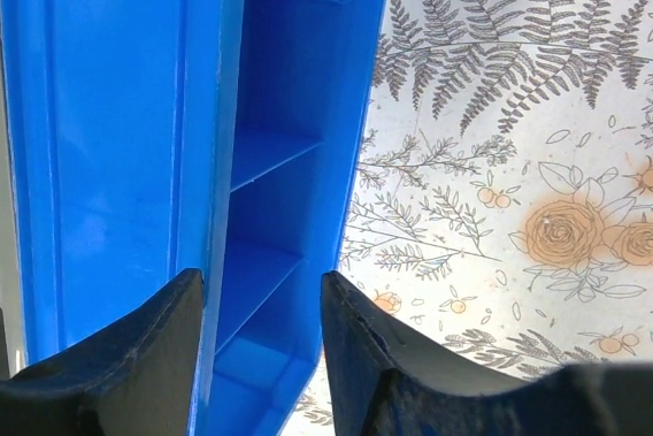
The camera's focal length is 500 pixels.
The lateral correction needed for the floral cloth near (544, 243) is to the right.
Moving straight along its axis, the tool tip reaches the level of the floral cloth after 9.8 centimeters.
